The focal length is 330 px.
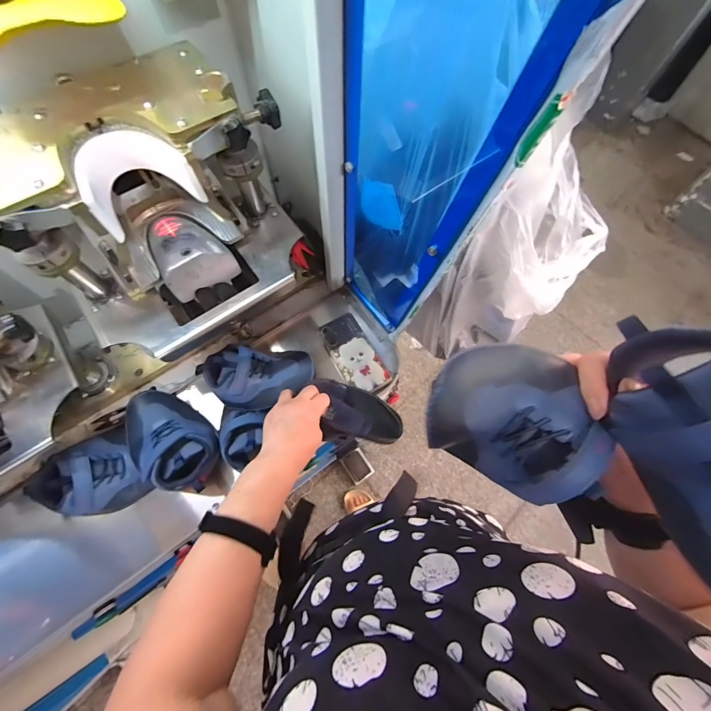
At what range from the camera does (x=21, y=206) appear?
0.972 feet

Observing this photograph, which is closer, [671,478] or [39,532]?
[671,478]

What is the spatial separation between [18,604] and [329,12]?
1054 mm

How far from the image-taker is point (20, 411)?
0.439 metres

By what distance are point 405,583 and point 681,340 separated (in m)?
0.267

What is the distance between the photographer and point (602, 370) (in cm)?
24.5

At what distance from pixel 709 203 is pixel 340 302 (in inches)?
96.47

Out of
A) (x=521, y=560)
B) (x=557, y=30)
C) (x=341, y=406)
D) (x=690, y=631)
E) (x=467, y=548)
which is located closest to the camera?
(x=557, y=30)

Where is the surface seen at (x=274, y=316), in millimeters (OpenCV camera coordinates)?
(-164, -78, 657)

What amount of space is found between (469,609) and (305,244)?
60.2 cm

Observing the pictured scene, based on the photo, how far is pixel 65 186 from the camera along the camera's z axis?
0.311m

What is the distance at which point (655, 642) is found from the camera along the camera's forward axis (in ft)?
0.609

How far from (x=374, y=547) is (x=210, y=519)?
18.1 centimetres

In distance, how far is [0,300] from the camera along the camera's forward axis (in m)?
0.501

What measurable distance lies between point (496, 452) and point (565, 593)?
0.316ft

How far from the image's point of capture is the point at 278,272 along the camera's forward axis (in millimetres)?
469

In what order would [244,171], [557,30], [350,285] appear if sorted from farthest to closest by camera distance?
[350,285]
[244,171]
[557,30]

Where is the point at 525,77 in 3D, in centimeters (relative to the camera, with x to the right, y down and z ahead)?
(10.2, -16.7, 19.5)

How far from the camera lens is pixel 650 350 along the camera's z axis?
0.738 feet

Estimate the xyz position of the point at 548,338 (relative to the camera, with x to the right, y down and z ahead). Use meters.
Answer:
(0.951, -0.081, 1.602)

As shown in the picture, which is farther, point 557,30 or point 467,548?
point 467,548

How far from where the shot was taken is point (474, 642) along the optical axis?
203mm

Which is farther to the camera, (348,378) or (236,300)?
(348,378)
